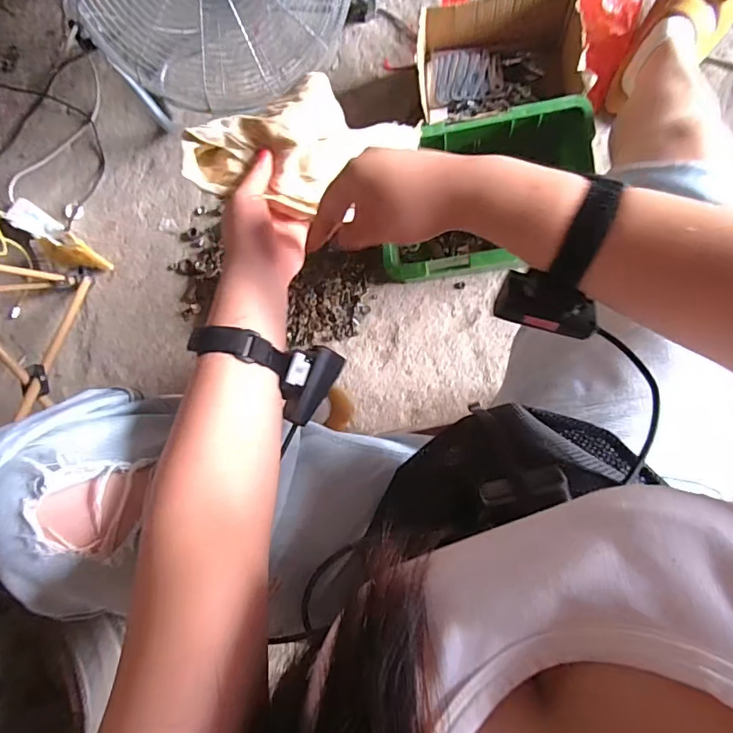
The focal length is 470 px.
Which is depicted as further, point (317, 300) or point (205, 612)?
point (317, 300)

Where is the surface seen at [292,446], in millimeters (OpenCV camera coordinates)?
(-67, 72, 424)

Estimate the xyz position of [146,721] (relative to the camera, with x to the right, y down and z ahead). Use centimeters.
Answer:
(-9.7, 15.7, 20.9)

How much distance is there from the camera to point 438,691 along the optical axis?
0.184 metres

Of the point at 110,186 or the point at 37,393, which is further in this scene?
the point at 110,186

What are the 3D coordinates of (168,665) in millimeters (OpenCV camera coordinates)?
(-96, 145, 229)

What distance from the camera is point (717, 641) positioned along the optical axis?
0.155 meters

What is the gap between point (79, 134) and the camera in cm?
105.0

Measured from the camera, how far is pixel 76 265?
99.5 cm

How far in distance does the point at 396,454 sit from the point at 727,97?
0.947 metres

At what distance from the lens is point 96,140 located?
1041mm

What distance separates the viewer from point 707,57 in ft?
2.852

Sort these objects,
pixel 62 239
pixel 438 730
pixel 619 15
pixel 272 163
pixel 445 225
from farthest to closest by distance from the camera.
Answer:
1. pixel 62 239
2. pixel 619 15
3. pixel 272 163
4. pixel 445 225
5. pixel 438 730

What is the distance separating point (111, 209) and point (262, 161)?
0.779 meters

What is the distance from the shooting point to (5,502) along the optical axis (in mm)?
342

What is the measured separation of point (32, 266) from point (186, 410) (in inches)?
36.49

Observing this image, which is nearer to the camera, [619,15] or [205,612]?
[205,612]

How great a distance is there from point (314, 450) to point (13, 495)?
0.742 feet

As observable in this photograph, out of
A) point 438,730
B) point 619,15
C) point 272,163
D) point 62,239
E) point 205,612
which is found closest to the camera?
point 438,730

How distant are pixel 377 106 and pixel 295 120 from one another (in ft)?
1.955

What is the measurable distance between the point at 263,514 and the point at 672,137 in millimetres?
565

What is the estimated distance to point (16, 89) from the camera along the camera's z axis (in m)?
1.096

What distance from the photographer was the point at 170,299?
1003 millimetres
